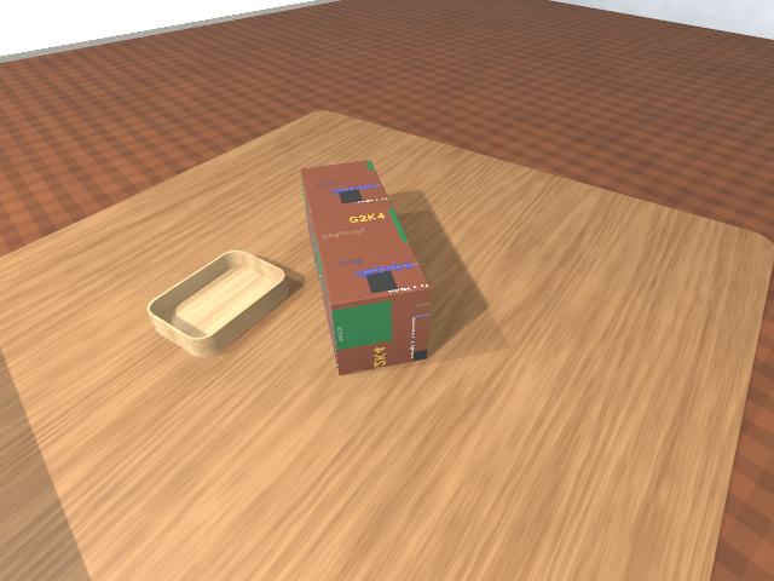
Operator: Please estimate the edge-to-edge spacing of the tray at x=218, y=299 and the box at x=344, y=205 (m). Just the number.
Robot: 0.02
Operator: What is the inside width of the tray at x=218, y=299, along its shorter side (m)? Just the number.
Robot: 0.05
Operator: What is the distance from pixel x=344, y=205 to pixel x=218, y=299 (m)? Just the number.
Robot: 0.10
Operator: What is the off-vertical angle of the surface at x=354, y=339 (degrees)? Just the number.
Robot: 0
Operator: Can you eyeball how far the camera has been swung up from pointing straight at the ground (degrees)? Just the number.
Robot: 49
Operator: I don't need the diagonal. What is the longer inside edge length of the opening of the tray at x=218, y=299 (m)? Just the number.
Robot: 0.07
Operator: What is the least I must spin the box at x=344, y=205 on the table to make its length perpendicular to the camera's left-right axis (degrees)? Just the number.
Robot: 13
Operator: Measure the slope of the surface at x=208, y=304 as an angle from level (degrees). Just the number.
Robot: 0
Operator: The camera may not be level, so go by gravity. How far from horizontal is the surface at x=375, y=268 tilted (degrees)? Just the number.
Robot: 0
